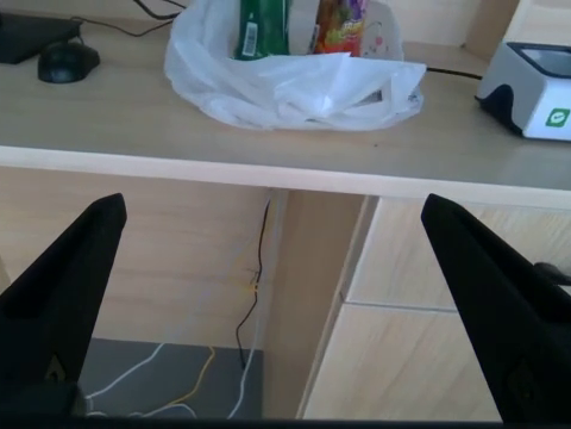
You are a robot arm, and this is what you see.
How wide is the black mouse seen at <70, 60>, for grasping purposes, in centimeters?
7
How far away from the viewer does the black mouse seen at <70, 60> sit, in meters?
0.42
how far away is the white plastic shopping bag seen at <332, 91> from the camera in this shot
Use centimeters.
28
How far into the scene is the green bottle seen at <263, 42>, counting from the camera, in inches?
17
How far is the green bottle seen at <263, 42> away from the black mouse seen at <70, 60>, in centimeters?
21
